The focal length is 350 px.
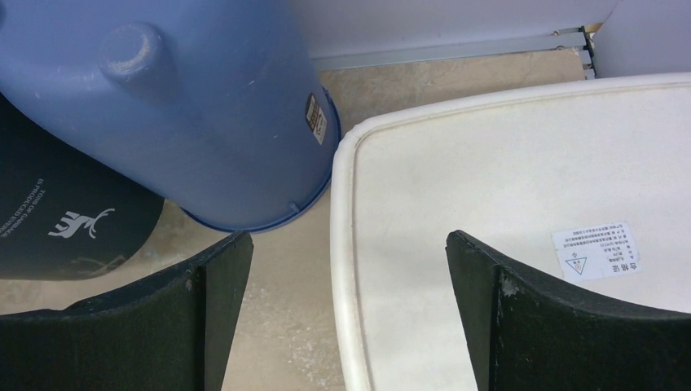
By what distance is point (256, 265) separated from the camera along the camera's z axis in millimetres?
425

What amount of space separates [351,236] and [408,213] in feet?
0.131

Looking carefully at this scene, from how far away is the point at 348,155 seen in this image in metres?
0.243

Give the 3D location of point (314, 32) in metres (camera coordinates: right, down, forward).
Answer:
(-0.050, -0.222, 0.463)

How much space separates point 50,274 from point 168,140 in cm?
27.0

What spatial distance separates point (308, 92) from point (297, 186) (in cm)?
10.4

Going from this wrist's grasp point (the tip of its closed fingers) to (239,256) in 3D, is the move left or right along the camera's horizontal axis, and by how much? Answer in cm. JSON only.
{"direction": "left", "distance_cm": 4.1}

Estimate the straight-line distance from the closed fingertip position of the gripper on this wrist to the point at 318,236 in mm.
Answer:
282

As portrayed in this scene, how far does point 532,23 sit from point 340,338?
482mm

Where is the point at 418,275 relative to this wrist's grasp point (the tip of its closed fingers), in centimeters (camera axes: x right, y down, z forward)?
(4.3, 3.1, 7.0)

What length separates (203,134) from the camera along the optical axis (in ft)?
0.807

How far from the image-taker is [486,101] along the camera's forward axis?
0.801ft

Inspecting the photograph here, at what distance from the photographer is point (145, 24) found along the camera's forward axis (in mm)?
189

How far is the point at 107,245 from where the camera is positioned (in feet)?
1.289

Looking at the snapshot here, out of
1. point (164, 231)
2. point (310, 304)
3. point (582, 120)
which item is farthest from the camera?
point (164, 231)

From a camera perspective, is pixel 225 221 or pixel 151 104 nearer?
pixel 151 104

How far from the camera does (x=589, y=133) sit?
0.232 m

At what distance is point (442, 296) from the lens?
0.215 meters

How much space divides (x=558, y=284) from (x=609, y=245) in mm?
164

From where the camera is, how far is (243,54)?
0.227 metres

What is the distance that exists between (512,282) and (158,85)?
8.11 inches

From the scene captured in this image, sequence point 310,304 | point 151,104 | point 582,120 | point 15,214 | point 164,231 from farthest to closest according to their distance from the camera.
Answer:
point 164,231 > point 310,304 > point 15,214 > point 582,120 > point 151,104

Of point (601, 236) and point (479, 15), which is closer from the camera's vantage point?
point (601, 236)

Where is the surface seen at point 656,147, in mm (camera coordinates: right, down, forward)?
(198, -35, 225)

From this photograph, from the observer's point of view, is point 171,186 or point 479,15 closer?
point 171,186

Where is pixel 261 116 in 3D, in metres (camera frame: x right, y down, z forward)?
(-0.070, -0.065, 0.275)

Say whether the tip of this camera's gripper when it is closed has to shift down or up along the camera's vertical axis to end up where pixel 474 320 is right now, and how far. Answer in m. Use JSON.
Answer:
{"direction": "down", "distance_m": 0.025}
